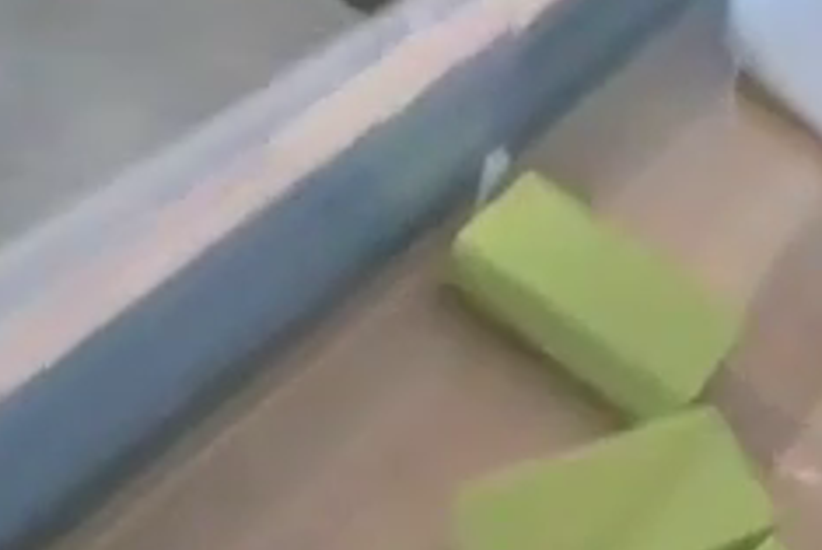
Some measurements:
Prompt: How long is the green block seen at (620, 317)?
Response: 60mm

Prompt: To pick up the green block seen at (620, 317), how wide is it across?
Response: 32mm

